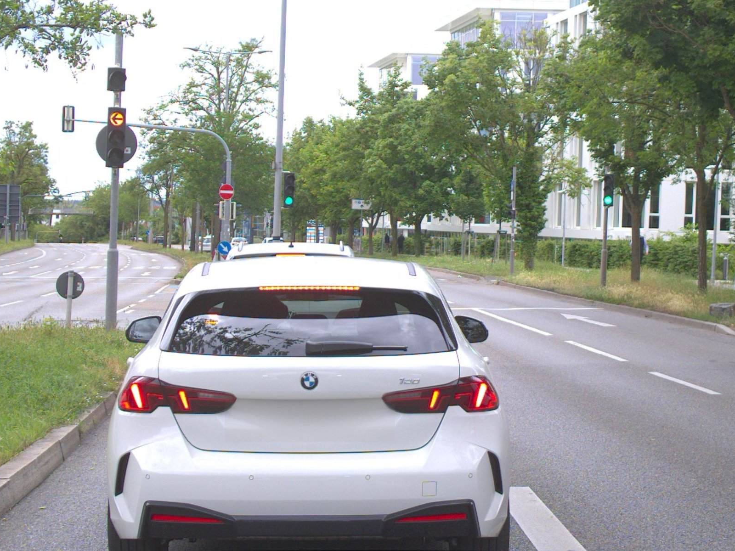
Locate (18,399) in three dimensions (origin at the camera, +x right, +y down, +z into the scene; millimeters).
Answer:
(-2834, 998, 12745)

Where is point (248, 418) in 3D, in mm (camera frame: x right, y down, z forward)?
(-495, 591, 6513)

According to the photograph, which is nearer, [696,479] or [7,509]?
[7,509]

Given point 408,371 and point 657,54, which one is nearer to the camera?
point 408,371

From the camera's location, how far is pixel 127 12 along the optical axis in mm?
15484

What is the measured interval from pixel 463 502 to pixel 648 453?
566 cm

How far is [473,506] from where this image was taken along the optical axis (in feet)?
22.0

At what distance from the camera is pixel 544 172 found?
6501cm

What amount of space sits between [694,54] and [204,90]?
47.7 m

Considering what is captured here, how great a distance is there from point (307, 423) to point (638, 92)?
34017mm

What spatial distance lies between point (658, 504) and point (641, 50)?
25.1 metres

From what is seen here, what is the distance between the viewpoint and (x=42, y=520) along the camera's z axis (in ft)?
28.8

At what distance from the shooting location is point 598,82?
38209mm

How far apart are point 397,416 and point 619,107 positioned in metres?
32.8

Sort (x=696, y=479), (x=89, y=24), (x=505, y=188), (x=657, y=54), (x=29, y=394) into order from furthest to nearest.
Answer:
(x=505, y=188)
(x=657, y=54)
(x=89, y=24)
(x=29, y=394)
(x=696, y=479)

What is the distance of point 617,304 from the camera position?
3800 centimetres

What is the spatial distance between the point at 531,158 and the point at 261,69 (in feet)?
63.2

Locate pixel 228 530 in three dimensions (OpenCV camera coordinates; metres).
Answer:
(-0.56, 1.03, 6.39)

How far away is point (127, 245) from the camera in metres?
22.7

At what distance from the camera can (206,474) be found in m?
6.48

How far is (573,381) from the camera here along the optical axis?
1855 cm

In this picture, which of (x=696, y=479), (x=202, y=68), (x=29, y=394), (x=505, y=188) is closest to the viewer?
(x=696, y=479)

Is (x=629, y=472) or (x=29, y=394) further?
(x=29, y=394)
